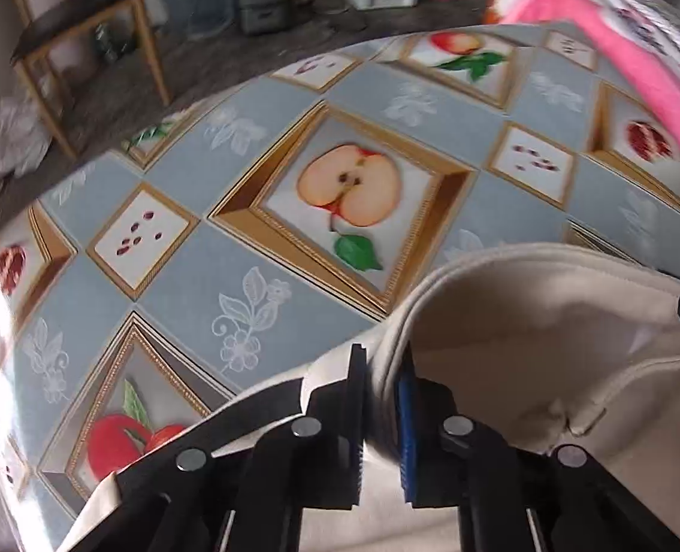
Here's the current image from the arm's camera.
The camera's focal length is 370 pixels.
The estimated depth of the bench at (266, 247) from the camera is 20.7 centimetres.
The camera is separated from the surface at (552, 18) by 35.4 centimetres.
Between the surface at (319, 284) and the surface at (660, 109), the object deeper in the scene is the surface at (660, 109).
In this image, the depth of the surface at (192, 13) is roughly 102.4 centimetres.
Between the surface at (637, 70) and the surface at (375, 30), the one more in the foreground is the surface at (637, 70).
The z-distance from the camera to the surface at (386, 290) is 19.5 centimetres.
